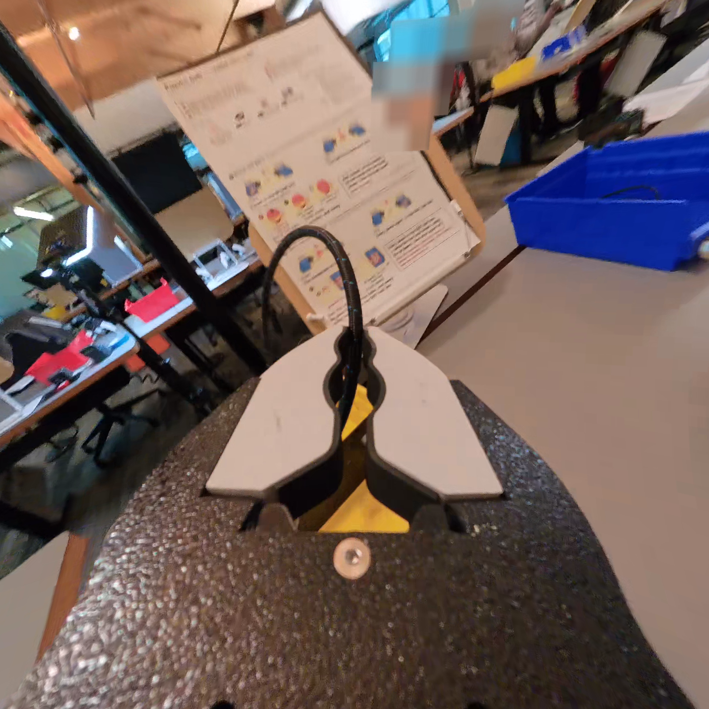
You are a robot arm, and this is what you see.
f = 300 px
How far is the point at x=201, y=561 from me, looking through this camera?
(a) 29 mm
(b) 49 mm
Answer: (b)
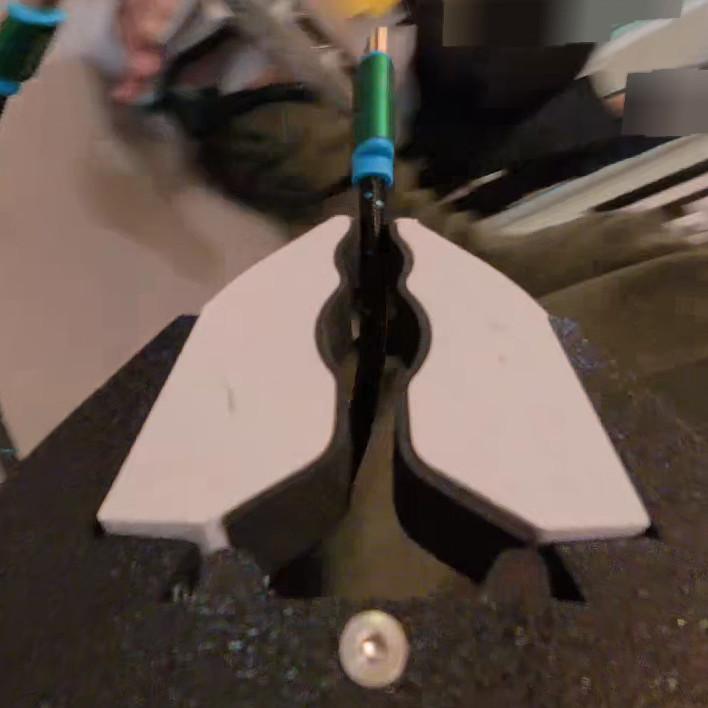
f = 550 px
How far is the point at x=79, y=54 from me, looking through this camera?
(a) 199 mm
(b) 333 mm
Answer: (b)
